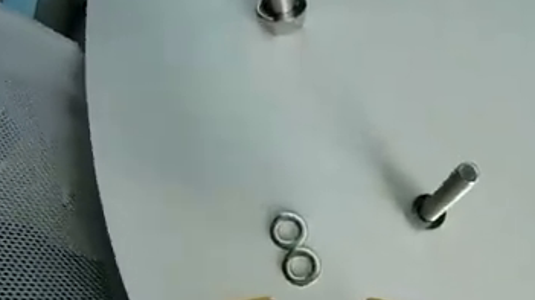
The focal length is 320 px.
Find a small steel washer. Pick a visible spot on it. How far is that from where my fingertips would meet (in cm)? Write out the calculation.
Where the fingertips would meet: pixel (328, 292), depth: about 12.8 cm
Small steel washer: pixel (301, 252), depth: about 15.7 cm
Ahead = object depth - fingertip depth = 15.7 - 12.8 = 2.9 cm
Right of the fingertips: about -1.2 cm
Down from the fingertips: about -1.0 cm
Straight-line distance = sqrt(ahead^2 + right^2 + down^2) = sqrt(2.9^2 + (-1.2)^2 + (-1.0)^2) = 3.3 cm
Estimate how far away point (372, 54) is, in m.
0.208
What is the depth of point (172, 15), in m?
0.245
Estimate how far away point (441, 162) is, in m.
0.173
